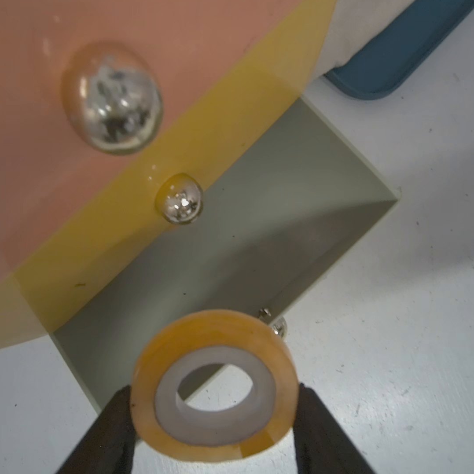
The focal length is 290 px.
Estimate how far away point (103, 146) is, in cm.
6.2
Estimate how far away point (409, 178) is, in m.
0.28
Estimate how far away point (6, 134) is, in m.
0.06
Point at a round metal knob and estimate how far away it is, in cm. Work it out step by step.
Position in the image: (109, 87)
Opposite edges: (69, 120), (153, 78)
Span in the image = √((153 − 69)² + (120 − 78)²) = 94 px
Physical span ≈ 1.9 cm
Depth = focal length × physical span / span in the image = 290 × 1.9 / 94 = 5.9 cm
